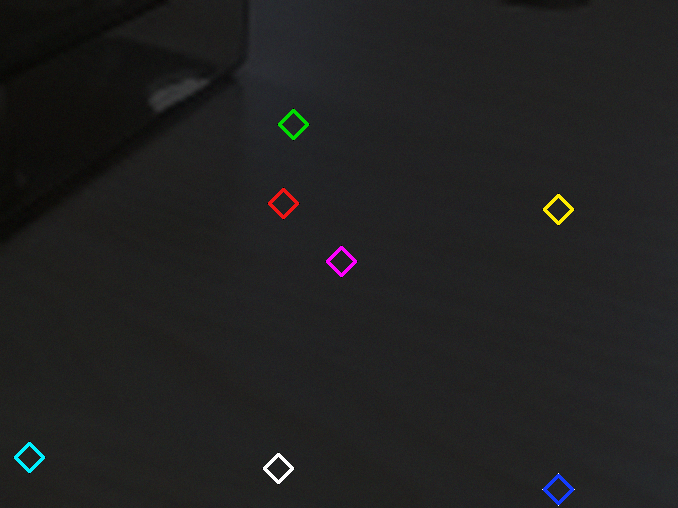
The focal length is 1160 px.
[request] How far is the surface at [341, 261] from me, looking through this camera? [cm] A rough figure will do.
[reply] 26 centimetres.
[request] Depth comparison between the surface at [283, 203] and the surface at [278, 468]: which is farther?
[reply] The surface at [283, 203] is further.
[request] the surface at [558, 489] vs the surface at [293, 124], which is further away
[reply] My answer is the surface at [293, 124].
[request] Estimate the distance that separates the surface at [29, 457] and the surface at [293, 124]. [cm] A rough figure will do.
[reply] approx 15 centimetres
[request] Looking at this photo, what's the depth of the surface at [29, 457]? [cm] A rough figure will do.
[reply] Roughly 20 centimetres.
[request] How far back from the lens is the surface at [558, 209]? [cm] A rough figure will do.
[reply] The camera is 29 centimetres from the surface at [558, 209].
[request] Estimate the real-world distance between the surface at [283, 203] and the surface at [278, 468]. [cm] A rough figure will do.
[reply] ~10 centimetres
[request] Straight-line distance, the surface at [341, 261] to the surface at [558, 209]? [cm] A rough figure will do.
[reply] 6 centimetres
